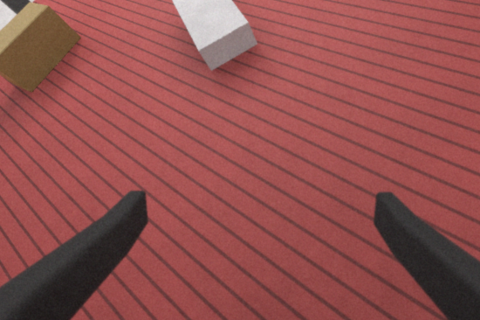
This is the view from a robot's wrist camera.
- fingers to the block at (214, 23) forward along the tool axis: 12cm
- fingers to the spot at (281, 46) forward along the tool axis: 11cm
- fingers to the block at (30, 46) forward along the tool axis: 16cm
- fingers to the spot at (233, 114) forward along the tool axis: 8cm
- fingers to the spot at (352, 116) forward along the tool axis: 6cm
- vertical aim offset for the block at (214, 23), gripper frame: 9cm up
